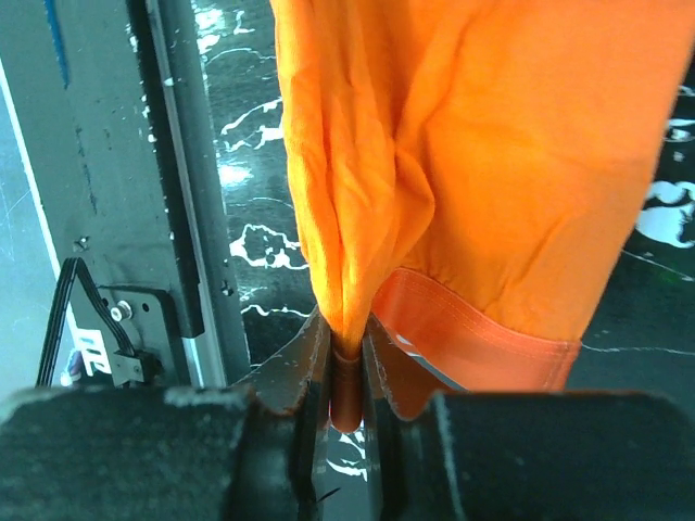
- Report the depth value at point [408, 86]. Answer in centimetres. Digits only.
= 15.6
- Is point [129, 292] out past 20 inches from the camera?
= Nope.
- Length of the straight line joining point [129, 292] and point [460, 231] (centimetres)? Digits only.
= 21.9
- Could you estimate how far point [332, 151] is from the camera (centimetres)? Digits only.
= 12.1
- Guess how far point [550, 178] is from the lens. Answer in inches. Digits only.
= 5.9
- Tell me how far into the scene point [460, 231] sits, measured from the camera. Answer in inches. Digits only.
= 6.6
